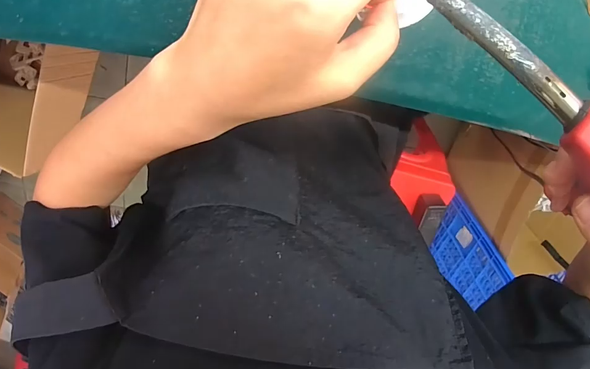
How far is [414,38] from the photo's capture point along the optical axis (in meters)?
0.267

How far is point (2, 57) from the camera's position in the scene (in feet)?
2.565

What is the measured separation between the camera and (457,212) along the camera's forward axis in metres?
1.078

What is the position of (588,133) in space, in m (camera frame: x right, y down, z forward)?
(0.120, -0.017, 0.119)

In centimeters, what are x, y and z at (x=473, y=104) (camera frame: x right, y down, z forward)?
(16.0, -6.8, 30.6)

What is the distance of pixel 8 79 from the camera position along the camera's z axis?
33.47 inches

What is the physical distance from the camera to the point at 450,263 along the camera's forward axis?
1076 millimetres

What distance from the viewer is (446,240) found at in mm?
1114

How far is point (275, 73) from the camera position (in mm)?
140

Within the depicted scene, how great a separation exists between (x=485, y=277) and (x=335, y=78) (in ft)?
3.193

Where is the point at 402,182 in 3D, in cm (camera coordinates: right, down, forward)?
(24.7, -0.3, 85.5)

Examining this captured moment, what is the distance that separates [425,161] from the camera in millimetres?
873

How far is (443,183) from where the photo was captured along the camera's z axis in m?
0.825
